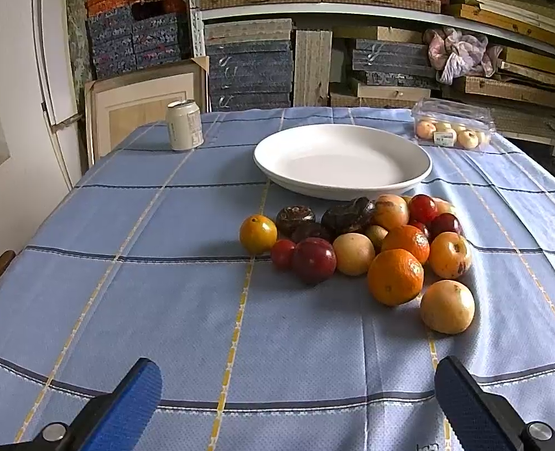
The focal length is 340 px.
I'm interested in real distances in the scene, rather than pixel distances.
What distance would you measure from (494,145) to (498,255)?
0.43 metres

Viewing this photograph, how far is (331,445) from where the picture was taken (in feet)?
0.58

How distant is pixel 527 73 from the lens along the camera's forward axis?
1157 millimetres

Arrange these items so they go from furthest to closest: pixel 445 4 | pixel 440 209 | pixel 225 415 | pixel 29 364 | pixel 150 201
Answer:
pixel 445 4, pixel 150 201, pixel 440 209, pixel 29 364, pixel 225 415

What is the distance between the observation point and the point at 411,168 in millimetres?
476

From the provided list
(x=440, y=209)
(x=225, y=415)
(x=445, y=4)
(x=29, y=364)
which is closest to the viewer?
(x=225, y=415)

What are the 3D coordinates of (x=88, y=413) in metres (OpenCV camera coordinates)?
(-0.053, 0.049, 0.072)

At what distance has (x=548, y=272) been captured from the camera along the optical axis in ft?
0.96

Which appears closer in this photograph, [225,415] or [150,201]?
[225,415]

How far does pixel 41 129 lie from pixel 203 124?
1.05m

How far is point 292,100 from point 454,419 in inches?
63.10

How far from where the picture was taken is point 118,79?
142.1 cm

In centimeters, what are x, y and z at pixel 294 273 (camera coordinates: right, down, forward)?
(1.6, 4.5, 32.1)

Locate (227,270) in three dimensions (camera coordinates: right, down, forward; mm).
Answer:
(-50, 44, 330)

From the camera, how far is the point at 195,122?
59.9 cm

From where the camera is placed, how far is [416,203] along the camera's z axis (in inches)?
13.15

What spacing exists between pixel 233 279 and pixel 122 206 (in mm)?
236

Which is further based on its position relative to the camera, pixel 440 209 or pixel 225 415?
pixel 440 209

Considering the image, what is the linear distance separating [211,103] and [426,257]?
4.842ft

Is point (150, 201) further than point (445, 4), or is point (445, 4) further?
point (445, 4)

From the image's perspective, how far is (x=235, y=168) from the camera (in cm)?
53.0

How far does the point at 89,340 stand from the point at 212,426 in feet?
0.48

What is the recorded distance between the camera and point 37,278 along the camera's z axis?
324 mm
